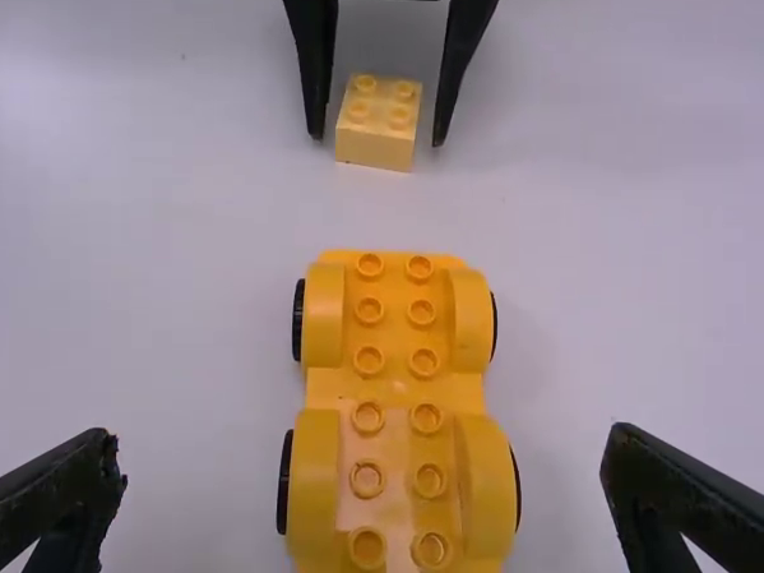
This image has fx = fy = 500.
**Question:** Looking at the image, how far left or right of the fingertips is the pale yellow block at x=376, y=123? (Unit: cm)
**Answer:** 0.6 cm to the right

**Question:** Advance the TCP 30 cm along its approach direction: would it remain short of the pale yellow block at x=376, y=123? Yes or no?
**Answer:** No

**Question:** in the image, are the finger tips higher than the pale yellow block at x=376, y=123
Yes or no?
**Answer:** No

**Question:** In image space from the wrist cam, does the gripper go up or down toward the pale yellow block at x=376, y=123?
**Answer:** Up

